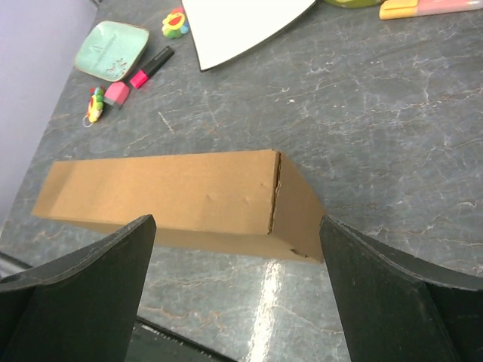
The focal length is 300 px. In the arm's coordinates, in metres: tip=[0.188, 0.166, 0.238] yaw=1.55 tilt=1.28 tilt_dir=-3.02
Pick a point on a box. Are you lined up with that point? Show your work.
Box: pixel (245, 203)
Spot straight below the gripper: (273, 241)
Error right in the picture ≈ -0.015 m
Error up in the picture ≈ 0.025 m
Picture right, in the arm's axes = (cos(yaw), sin(yaw)) = (cos(1.55), sin(1.55)) = (0.021, 1.000)
Picture up, in the arm's axes = (-sin(yaw), cos(yaw)) = (-1.000, 0.021)
Move = error right × picture right + error up × picture up = -0.015 × (0.021, 1.000) + 0.025 × (-1.000, 0.021) = (-0.025, -0.014) m
Goal = tip + move = (0.188, 0.166) + (-0.025, -0.014) = (0.163, 0.152) m
Distance to move = √((-0.025)² + (-0.014)²) = 0.029 m
Lined up (within 0.02 m)? 0.029 ≥ 0.02, so no
